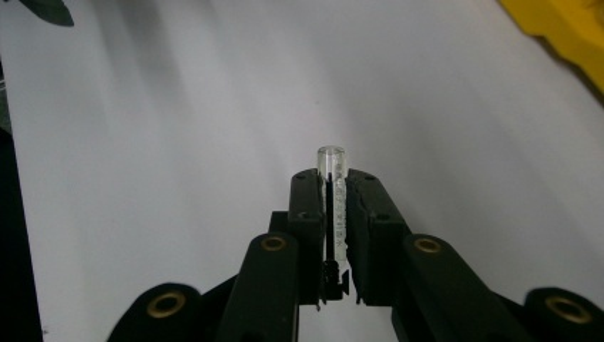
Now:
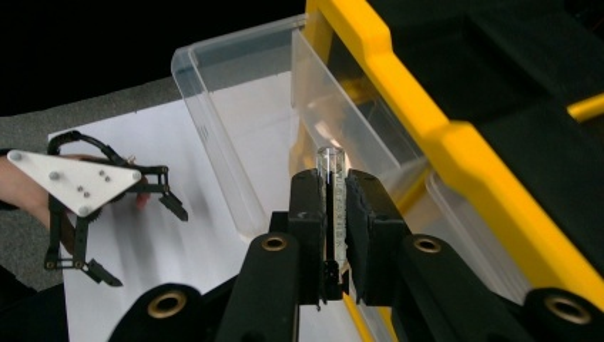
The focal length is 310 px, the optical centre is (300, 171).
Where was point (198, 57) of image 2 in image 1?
out of view
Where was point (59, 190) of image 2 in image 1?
out of view
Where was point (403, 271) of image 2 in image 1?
on the gripper
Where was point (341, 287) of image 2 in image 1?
on the gripper
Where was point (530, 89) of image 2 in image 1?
out of view
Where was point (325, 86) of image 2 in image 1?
out of view
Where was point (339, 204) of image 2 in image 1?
moved
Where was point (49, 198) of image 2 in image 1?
out of view
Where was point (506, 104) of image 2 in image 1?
out of view
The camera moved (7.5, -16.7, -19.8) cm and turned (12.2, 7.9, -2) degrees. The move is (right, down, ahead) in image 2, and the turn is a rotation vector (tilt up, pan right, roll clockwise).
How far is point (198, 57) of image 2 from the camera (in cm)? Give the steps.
Same point in image 1: out of view, so can't triangulate
Depth by eye ≈ 18.8 cm
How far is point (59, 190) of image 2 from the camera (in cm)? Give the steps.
Same point in image 1: out of view, so can't triangulate
Depth by eye ≈ 26.5 cm
